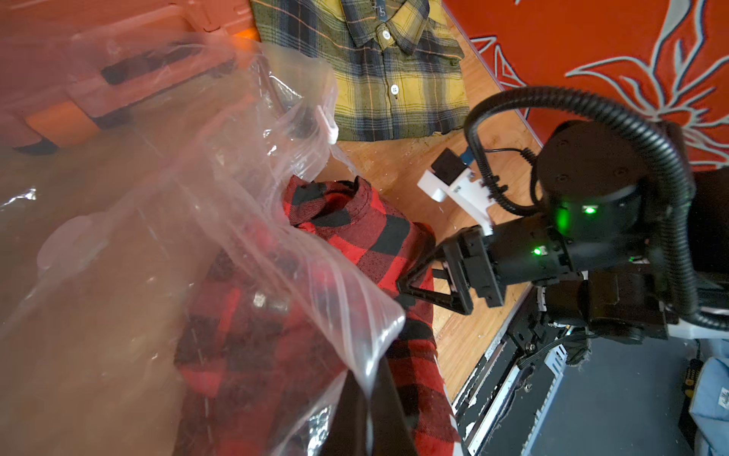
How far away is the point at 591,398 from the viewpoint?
1.346ft

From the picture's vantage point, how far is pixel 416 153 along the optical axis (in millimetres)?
405

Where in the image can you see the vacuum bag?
(158, 236)

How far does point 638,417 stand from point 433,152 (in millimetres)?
553

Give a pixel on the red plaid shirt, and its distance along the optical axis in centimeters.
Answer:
[378, 244], 26.3 centimeters

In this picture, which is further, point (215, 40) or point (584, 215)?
point (215, 40)

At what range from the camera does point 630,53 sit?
42.5 cm

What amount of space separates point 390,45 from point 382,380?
42.0 centimetres

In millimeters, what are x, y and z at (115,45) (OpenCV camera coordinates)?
(-231, -152, 233)

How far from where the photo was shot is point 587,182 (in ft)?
0.53

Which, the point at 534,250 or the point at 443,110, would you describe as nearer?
the point at 534,250

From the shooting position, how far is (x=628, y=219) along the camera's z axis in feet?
0.51

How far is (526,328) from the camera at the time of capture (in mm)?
390

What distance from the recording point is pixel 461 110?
423mm

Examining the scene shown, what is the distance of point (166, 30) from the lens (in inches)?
10.02

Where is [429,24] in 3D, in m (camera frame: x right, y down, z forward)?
(0.103, -0.308, 0.425)

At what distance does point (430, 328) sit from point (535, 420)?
9.70 inches

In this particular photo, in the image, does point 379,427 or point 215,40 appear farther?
point 215,40

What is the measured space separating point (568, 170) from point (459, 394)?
294 millimetres
